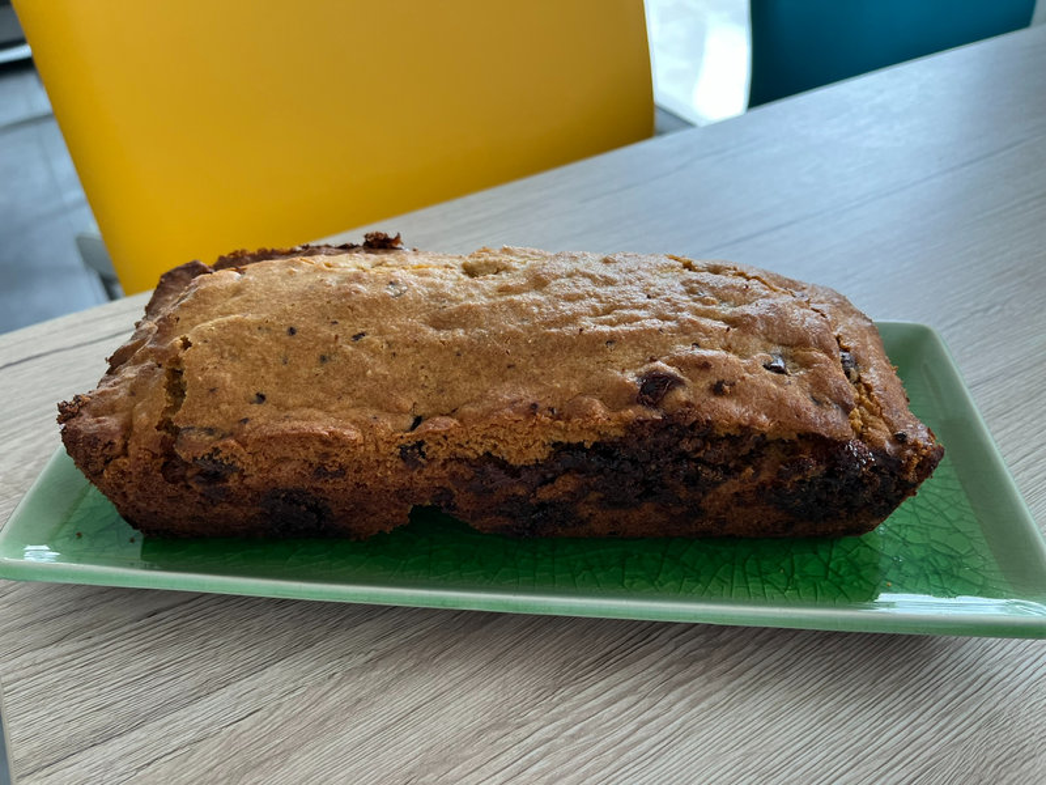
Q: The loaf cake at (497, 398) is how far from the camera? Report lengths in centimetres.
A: Maybe 38.9 centimetres.
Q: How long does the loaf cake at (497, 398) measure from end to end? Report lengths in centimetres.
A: Roughly 25.0 centimetres at its longest.
